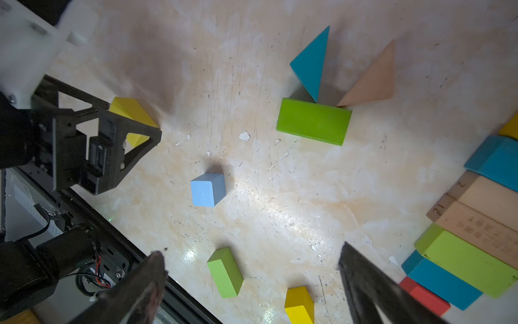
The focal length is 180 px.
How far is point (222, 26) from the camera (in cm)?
20.5
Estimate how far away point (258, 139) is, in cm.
21.4
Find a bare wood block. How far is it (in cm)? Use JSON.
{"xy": [452, 215], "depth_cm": 15.5}
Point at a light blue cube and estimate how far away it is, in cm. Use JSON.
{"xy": [207, 186], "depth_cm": 21.1}
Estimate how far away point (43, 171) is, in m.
0.149
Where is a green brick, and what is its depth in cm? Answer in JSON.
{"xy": [317, 122], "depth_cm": 16.3}
